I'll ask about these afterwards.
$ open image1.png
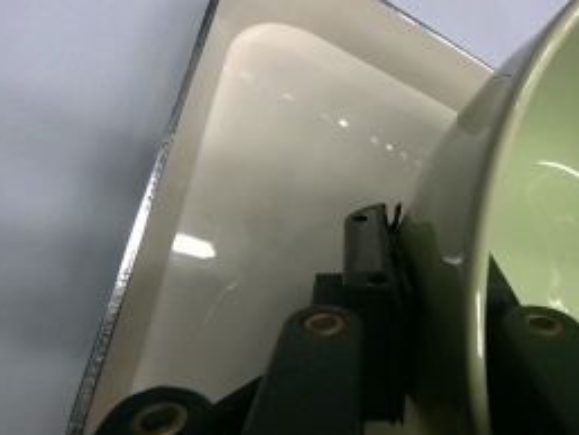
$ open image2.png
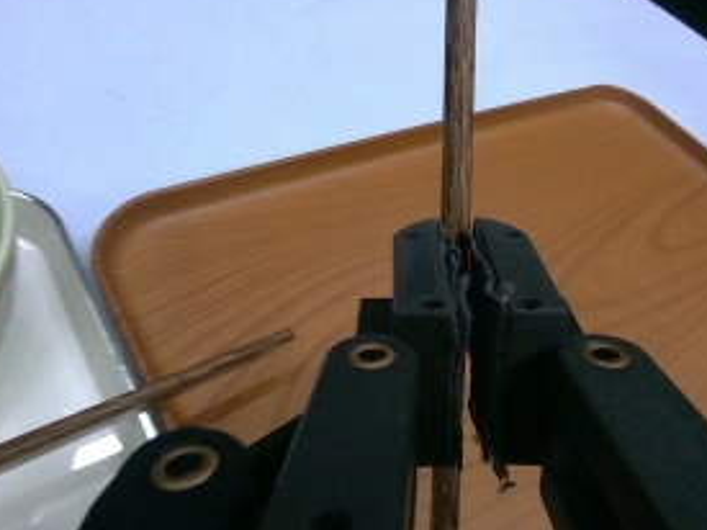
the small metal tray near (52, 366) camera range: 19.8 cm
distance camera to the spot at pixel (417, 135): 30.8 cm
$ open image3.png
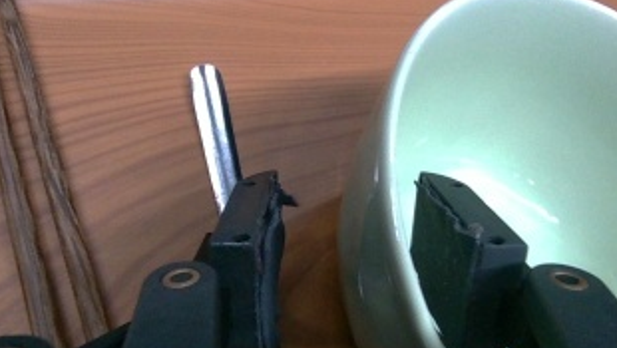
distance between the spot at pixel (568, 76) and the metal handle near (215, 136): 10.0 cm
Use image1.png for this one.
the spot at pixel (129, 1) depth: 12.7 cm
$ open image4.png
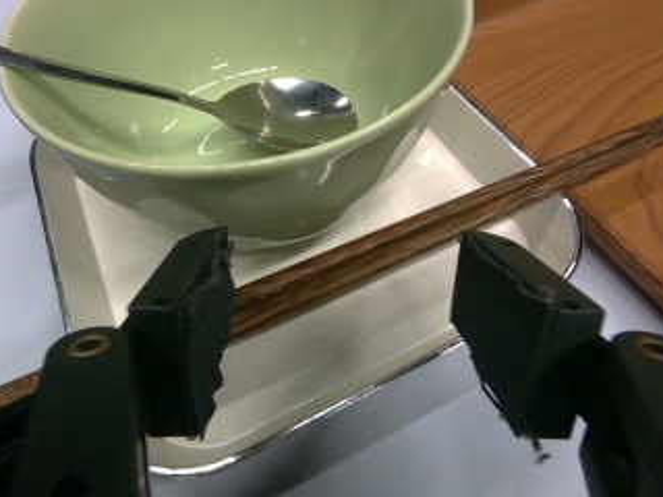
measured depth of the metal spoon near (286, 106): 15.1 cm
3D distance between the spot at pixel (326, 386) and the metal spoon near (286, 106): 9.1 cm
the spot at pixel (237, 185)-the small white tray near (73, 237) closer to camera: The spot at pixel (237, 185)
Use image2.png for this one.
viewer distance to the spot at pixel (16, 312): 20.7 cm
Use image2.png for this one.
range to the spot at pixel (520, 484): 20.1 cm
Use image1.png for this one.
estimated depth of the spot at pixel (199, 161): 11.5 cm
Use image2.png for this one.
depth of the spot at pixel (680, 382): 24.5 cm
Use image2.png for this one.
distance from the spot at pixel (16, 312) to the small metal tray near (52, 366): 2.6 cm
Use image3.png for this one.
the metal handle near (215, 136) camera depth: 13.1 cm
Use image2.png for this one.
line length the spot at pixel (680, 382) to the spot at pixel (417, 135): 18.2 cm
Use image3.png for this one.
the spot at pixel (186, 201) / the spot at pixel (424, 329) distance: 7.8 cm
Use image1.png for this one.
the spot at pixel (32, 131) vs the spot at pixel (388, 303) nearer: The spot at pixel (388, 303)
